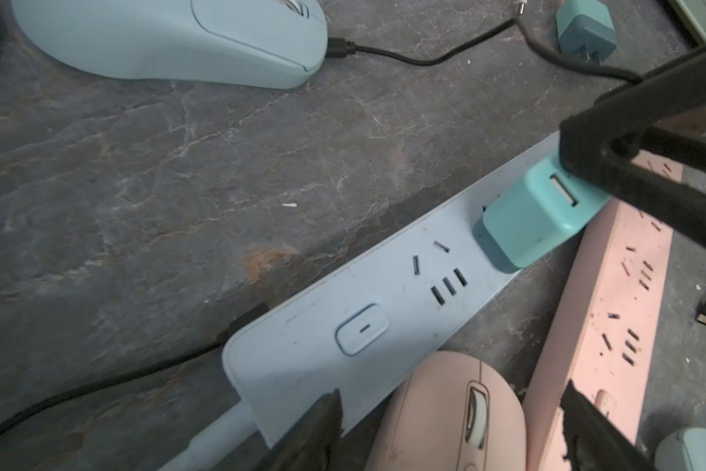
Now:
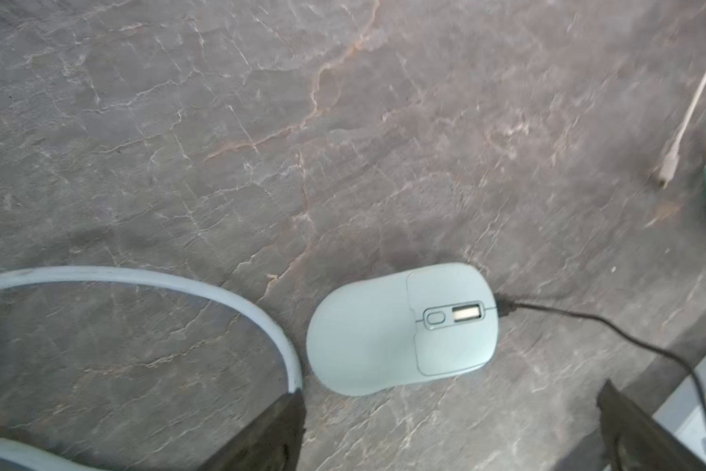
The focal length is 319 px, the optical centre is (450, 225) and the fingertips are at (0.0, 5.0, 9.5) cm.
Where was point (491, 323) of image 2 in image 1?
[318, 32]
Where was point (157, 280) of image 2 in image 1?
out of view
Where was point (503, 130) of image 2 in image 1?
out of view
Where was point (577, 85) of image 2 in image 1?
out of view
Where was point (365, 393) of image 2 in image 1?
[114, 79]
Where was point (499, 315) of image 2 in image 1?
[332, 45]
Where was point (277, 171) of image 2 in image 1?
out of view
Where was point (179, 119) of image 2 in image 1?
out of view
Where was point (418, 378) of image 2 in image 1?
[193, 30]
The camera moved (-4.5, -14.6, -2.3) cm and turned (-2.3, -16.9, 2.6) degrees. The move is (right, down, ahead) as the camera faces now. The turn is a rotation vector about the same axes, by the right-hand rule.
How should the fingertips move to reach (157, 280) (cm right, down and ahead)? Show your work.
In image 1: out of view, so can't triangulate
Depth by eye ≈ 17.1 cm
Right of the camera ≈ -15.7 cm
Down from the camera ≈ 2.7 cm
From the fingertips = (right, down, depth) - fingertips = (-15.7, 2.7, 17.1) - (0.0, 5.0, 9.5) = (-15.7, -2.3, 7.6) cm
Between the fingers? no
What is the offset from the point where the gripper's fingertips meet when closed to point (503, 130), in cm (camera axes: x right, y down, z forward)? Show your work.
In image 1: out of view, so can't triangulate
Depth by eye ≈ 25.0 cm
Right of the camera ≈ 4.2 cm
Down from the camera ≈ -6.9 cm
From the fingertips = (right, down, depth) - fingertips = (4.2, -6.9, 25.0) - (0.0, 5.0, 9.5) = (4.2, -11.9, 15.5) cm
Between the fingers? no
